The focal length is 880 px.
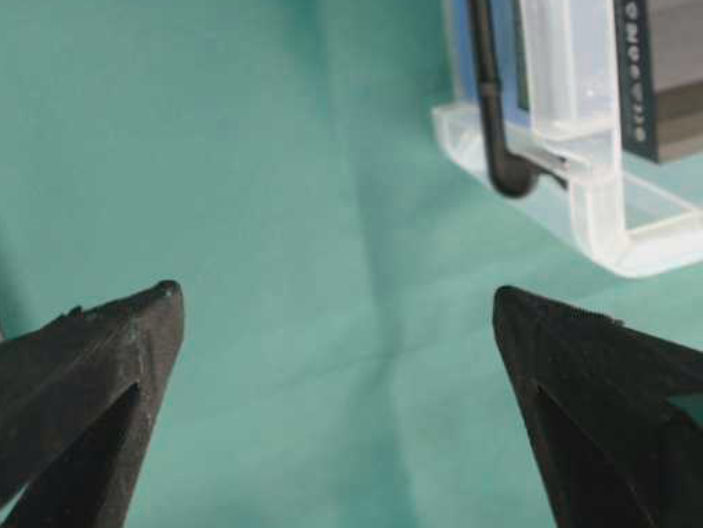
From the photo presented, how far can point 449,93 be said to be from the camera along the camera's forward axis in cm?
44.7

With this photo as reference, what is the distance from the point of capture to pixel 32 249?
41.2cm

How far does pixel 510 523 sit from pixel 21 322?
32.5 cm

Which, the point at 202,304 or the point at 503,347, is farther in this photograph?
the point at 202,304

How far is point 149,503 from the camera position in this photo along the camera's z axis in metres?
0.480

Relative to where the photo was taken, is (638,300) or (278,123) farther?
(638,300)

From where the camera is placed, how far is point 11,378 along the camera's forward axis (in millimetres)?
108

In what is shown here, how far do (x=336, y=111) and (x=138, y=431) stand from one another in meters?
0.309

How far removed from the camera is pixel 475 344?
505mm

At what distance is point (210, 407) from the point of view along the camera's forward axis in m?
0.469

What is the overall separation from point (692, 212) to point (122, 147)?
0.818 feet

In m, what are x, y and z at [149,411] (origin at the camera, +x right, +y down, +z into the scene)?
(-0.034, 0.025, 0.146)

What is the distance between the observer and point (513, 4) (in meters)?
0.362

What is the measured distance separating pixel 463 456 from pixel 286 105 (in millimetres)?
241

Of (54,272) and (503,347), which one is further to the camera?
(54,272)

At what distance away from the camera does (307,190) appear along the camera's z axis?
44.2cm

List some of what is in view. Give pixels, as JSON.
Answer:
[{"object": "black cable", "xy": [488, 82]}]

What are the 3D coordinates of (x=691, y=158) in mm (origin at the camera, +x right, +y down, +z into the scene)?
(141, -44, 366)
